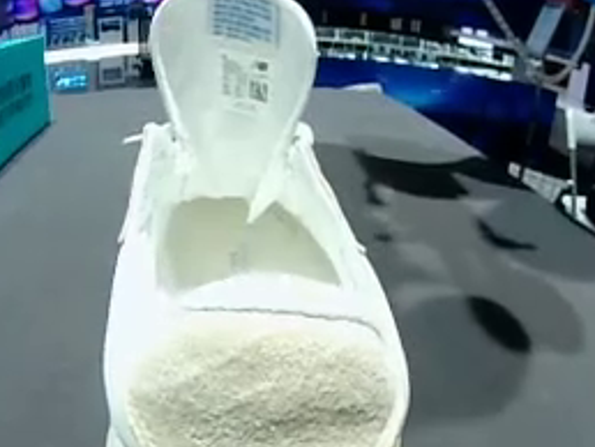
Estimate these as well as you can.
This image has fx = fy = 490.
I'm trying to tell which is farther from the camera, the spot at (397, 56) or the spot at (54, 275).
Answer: It would be the spot at (397, 56).
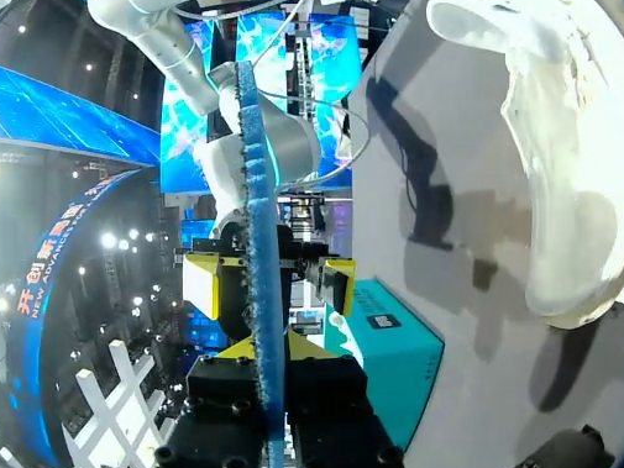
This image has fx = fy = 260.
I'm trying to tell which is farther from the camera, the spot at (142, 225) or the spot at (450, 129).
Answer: It would be the spot at (142, 225).
